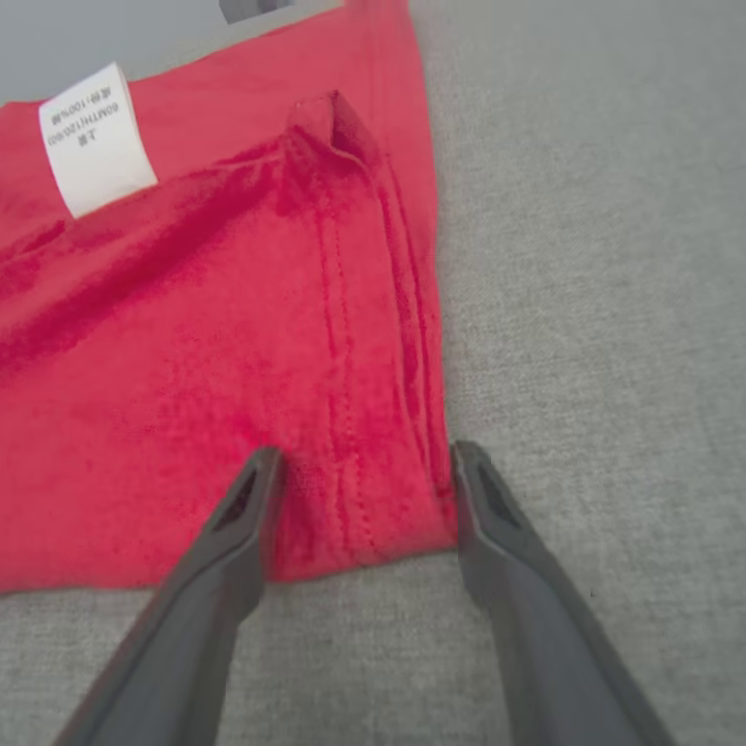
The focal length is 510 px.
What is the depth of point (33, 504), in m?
0.12
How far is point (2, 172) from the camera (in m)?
0.18
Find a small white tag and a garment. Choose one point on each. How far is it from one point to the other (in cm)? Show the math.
Small white tag: at (89, 122), depth ≈ 13.1 cm
Garment: at (1, 384), depth ≈ 14.2 cm
Offset in the image plane ≈ 7.4 cm
Depth offset = 14.2 − 13.1 = 1.1 cm
Straight-line distance = √(offset in the image plane² + depth offset²) = √(7.4² + 1.1²) = 7.5 cm
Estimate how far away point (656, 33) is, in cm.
14.9
